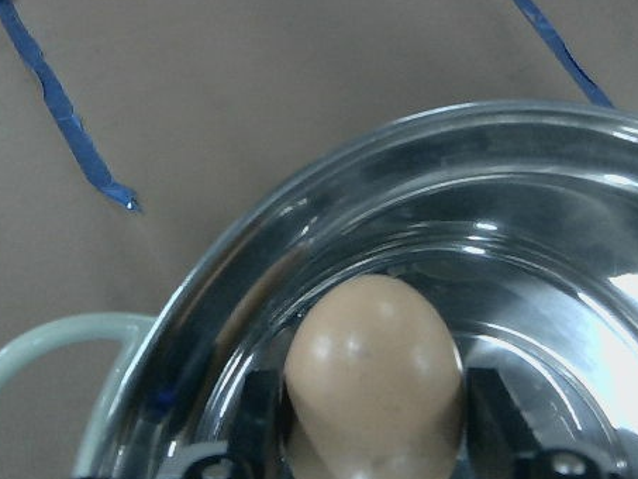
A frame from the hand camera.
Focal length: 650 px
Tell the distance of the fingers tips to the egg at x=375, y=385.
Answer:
approximately 0.025m
